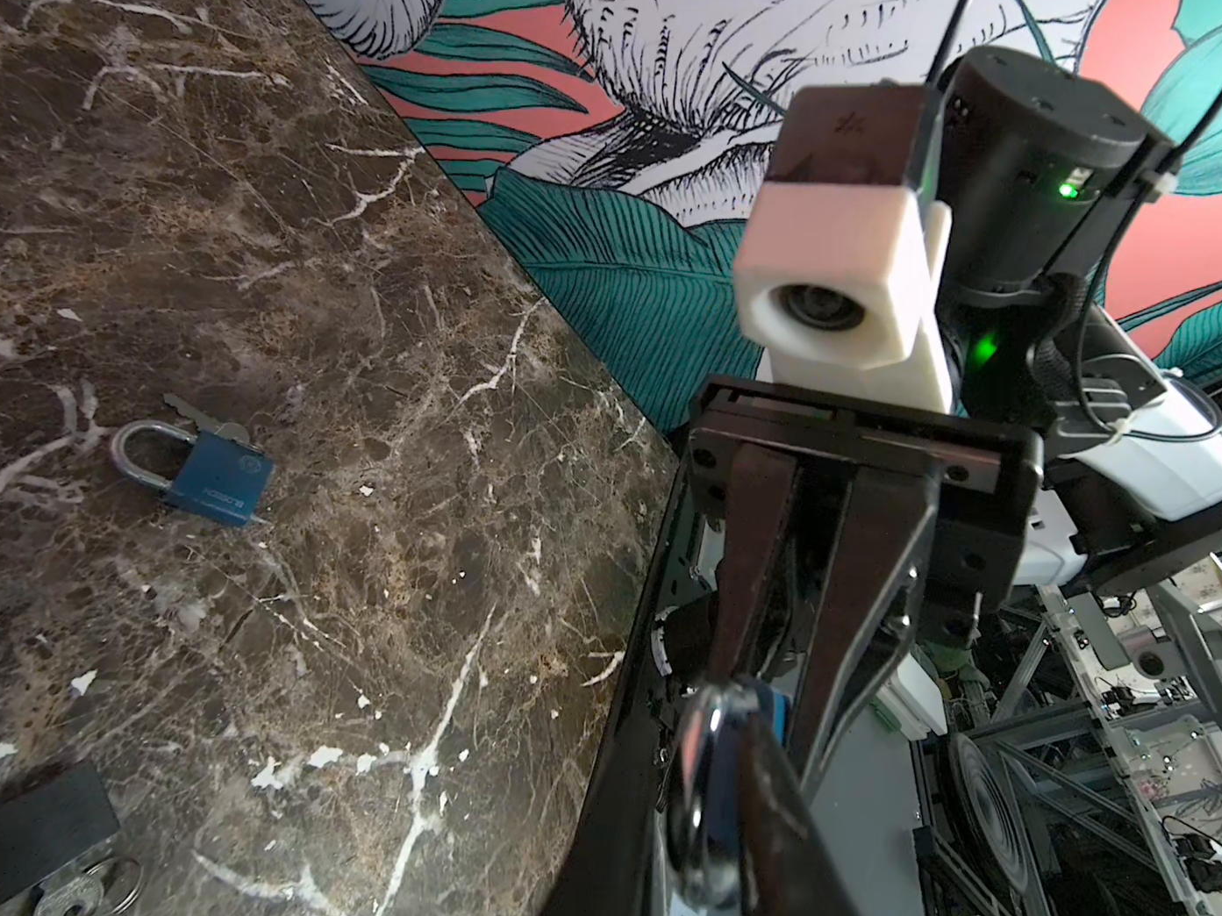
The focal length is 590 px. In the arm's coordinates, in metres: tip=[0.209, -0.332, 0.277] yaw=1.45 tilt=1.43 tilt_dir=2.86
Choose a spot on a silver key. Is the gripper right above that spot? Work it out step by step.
Silver key: at (228, 431)
Going straight down, the gripper lands: below the picture
Error right in the picture ≈ -0.077 m
Error up in the picture ≈ 0.199 m
Picture right, in the arm's axes = (cos(yaw), sin(yaw)) = (cos(1.45), sin(1.45)) = (0.121, 0.993)
Picture up, in the arm's axes = (-sin(yaw), cos(yaw)) = (-0.993, 0.121)
Move = error right * picture right + error up * picture up = -0.077 * (0.121, 0.993) + 0.199 * (-0.993, 0.121) = (-0.207, -0.052) m
Goal = tip + move = (0.209, -0.332) + (-0.207, -0.052) = (0.002, -0.384) m
Length of the move = sqrt((-0.207)^2 + (-0.052)^2) = 0.213 m
Lined up (within 0.02 m)? 0.213 >= 0.02, so no
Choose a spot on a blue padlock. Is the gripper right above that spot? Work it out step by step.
Blue padlock: at (217, 485)
Going straight down, the gripper lands: below the picture
Error right in the picture ≈ -0.065 m
Error up in the picture ≈ 0.164 m
Picture right, in the arm's axes = (cos(yaw), sin(yaw)) = (cos(1.45), sin(1.45)) = (0.121, 0.993)
Picture up, in the arm's axes = (-sin(yaw), cos(yaw)) = (-0.993, 0.121)
Move = error right * picture right + error up * picture up = -0.065 * (0.121, 0.993) + 0.164 * (-0.993, 0.121) = (-0.171, -0.045) m
Goal = tip + move = (0.209, -0.332) + (-0.171, -0.045) = (0.038, -0.377) m
Length of the move = sqrt((-0.171)^2 + (-0.045)^2) = 0.177 m
Lined up (within 0.02 m)? 0.177 >= 0.02, so no
